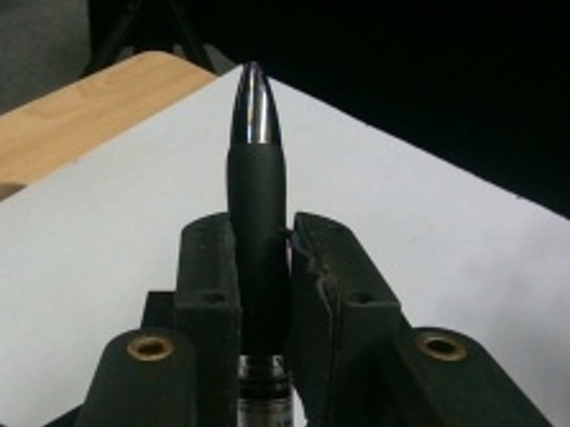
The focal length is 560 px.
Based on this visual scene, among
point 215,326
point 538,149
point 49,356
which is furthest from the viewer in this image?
point 538,149

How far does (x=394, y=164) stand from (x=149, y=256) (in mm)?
211

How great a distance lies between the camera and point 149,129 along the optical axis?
15.88 inches

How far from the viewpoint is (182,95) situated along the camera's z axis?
0.483 meters

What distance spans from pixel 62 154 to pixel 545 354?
1.102ft

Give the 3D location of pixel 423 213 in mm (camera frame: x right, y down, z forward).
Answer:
(93, 1, 398)

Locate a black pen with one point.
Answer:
[256, 210]

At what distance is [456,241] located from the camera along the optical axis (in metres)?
0.384

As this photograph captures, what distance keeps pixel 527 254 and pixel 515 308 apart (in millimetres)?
56

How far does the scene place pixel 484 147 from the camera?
0.796 meters

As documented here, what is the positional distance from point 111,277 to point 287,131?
0.200 m

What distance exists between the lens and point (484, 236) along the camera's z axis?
39.4cm

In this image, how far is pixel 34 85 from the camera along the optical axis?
1.528 metres

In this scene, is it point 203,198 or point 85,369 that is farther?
point 203,198

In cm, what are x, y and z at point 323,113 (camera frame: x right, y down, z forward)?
(2.9, -8.1, 46.9)

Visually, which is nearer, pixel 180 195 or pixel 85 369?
pixel 85 369

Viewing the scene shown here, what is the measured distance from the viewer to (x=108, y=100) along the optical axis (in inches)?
17.91

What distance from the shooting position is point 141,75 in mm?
495
